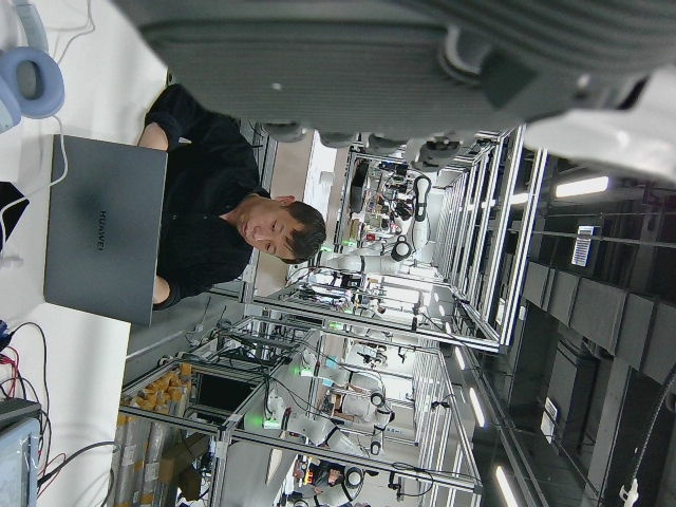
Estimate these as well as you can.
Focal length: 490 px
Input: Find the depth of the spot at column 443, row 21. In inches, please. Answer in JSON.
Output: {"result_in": 2.8}
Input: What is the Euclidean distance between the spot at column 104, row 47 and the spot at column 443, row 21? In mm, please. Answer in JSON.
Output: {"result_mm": 1029}
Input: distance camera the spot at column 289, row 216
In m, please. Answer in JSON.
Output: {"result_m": 1.190}
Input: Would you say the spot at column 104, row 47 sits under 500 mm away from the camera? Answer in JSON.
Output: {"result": false}
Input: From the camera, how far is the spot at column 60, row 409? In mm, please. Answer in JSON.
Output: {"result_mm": 983}
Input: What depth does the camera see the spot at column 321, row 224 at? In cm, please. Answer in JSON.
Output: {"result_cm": 121.0}
